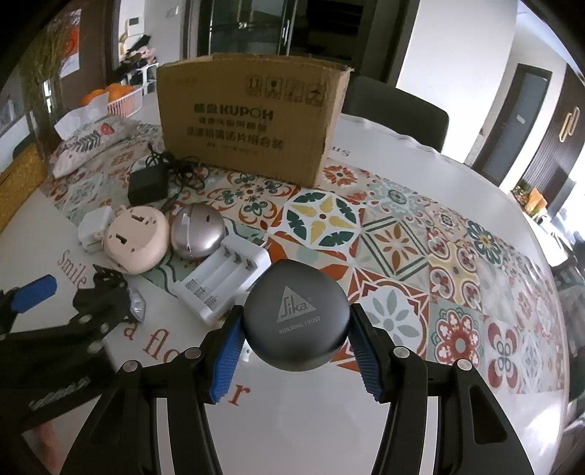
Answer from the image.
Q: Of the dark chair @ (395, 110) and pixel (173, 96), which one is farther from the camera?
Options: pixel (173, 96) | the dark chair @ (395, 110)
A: the dark chair @ (395, 110)
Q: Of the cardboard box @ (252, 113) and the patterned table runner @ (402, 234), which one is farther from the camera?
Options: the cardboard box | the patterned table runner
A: the patterned table runner
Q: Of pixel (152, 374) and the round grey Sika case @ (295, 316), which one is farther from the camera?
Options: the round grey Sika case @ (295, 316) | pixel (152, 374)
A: the round grey Sika case @ (295, 316)
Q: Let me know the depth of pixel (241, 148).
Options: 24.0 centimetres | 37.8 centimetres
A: 24.0 centimetres
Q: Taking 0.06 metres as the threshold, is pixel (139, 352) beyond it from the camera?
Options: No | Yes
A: Yes
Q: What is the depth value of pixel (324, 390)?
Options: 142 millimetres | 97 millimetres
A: 142 millimetres
